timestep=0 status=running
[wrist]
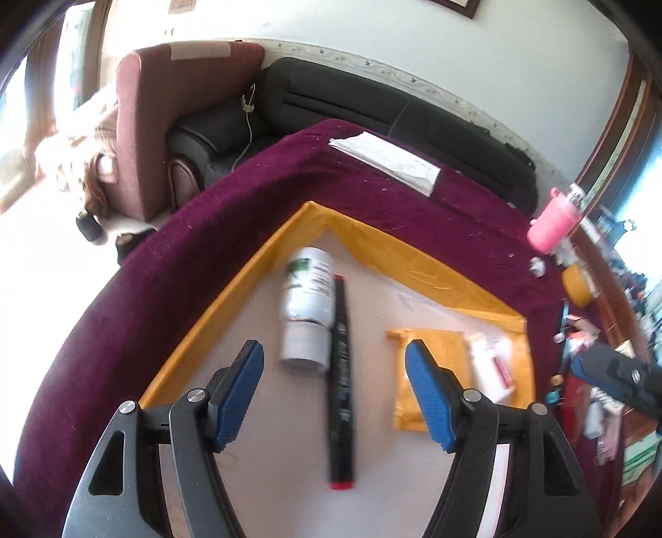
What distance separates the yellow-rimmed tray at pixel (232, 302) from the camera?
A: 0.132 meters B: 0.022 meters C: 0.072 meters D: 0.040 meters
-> A
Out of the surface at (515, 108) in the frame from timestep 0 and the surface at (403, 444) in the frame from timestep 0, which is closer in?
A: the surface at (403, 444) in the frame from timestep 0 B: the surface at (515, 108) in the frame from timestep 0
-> A
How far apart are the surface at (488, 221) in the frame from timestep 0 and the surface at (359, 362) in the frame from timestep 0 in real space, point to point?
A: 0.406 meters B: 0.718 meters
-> A
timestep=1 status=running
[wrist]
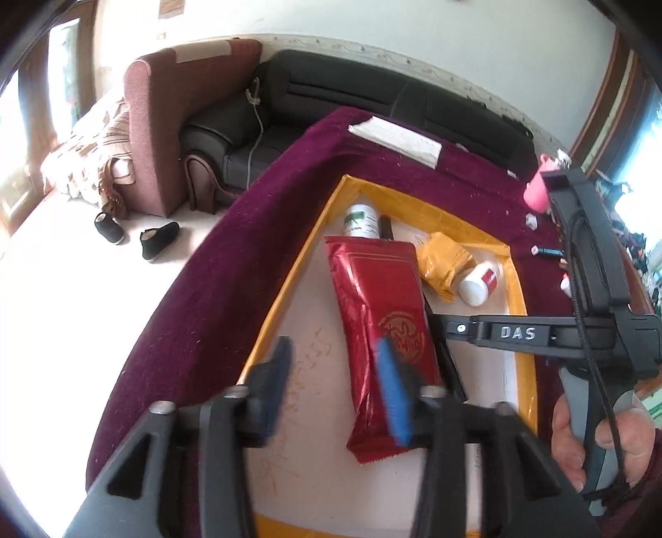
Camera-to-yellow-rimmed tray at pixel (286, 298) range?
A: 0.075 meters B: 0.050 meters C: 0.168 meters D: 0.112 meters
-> C
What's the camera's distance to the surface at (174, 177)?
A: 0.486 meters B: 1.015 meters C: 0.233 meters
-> B
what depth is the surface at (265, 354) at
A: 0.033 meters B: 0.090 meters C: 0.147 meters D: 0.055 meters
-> C
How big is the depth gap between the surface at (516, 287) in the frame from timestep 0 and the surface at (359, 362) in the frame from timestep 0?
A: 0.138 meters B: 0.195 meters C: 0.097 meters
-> A
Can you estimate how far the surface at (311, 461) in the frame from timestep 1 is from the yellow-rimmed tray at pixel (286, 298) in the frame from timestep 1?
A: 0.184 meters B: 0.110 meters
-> B
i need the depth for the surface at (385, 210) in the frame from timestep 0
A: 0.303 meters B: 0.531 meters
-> A
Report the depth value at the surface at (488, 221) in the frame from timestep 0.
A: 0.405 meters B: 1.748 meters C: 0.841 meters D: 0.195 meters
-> A
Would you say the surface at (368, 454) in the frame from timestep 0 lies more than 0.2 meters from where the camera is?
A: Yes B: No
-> B
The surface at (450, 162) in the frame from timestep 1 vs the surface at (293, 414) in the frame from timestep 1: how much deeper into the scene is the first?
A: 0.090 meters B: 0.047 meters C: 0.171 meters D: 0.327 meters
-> D
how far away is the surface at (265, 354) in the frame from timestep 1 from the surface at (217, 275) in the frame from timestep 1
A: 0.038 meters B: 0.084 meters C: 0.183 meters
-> B
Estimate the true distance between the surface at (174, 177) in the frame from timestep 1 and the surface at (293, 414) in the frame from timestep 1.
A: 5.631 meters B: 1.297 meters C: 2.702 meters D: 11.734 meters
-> B
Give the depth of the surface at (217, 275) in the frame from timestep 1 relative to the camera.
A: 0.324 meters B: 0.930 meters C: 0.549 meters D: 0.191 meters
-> D
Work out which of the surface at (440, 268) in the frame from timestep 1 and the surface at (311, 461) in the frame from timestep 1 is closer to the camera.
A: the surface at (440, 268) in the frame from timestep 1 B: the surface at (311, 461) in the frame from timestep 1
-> B
